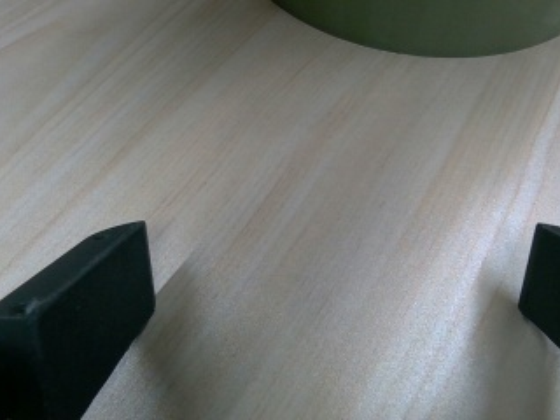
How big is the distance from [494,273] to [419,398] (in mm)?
38

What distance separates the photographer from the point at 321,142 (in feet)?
0.39

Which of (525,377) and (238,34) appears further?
(238,34)

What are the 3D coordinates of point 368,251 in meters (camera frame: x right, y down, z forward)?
(0.024, 0.011, 0.102)

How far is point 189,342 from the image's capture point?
0.09 meters

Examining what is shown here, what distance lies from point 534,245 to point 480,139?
1.95 inches

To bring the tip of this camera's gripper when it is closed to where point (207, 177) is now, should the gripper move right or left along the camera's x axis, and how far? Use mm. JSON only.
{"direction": "left", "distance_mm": 38}

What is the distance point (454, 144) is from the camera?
116mm

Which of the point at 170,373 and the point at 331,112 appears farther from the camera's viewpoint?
the point at 331,112

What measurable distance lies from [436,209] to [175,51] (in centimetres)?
10.6

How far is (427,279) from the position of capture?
0.10 meters

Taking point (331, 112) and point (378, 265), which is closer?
point (378, 265)

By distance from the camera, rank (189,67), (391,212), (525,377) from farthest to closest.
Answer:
(189,67) > (391,212) > (525,377)

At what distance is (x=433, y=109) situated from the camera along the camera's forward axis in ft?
0.40

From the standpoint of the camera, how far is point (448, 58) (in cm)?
13.2

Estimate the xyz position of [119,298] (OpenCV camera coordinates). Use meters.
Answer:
(-0.031, 0.017, 0.075)

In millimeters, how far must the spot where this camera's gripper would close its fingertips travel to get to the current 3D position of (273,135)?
37

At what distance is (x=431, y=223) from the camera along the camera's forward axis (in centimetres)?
10.4

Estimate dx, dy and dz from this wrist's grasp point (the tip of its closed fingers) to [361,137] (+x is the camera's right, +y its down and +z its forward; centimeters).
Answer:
(0.9, -3.0, 0.6)

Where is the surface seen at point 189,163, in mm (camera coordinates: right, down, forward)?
(-27, -14, 118)

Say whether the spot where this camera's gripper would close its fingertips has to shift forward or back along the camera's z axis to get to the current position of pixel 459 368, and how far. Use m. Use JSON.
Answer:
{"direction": "back", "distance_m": 0.025}

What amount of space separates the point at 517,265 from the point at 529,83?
0.226ft

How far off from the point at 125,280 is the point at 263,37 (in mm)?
104

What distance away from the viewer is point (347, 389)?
87 mm

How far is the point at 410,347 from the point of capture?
9.0cm

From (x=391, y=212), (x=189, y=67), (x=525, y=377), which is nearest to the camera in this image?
(x=525, y=377)

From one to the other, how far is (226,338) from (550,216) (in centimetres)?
9.5
